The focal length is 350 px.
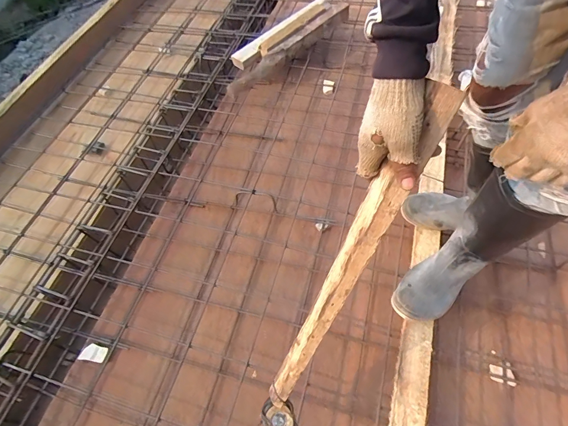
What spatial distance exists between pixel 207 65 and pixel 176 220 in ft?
2.698

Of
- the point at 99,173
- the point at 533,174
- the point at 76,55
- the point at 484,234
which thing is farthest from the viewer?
the point at 76,55

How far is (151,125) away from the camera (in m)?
1.277

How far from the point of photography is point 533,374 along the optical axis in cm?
77.3

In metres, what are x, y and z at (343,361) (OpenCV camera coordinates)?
(0.143, 0.356, 0.836)

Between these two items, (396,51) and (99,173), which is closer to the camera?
(396,51)

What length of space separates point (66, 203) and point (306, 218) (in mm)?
804

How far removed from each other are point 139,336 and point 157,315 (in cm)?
6.7

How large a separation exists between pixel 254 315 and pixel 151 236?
0.404 metres

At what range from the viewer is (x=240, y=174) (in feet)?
3.889

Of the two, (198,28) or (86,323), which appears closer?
(86,323)

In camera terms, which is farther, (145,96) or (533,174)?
(145,96)

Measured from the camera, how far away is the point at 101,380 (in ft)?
2.795

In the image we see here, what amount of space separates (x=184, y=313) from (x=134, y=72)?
1.091m

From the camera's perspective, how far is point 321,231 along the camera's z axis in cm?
103.6

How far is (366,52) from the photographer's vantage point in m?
1.553

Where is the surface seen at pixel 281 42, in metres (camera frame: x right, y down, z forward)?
(-0.010, -0.664, 1.354)

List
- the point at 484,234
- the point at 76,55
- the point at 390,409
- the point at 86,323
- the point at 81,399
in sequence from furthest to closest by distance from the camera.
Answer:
the point at 76,55 → the point at 86,323 → the point at 81,399 → the point at 390,409 → the point at 484,234

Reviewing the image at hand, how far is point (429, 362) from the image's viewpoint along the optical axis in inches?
28.80

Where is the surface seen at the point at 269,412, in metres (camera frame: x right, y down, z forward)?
(-0.027, 0.375, 0.656)

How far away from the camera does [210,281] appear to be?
967 mm

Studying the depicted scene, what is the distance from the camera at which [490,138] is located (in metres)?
0.606

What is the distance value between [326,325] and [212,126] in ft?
3.281
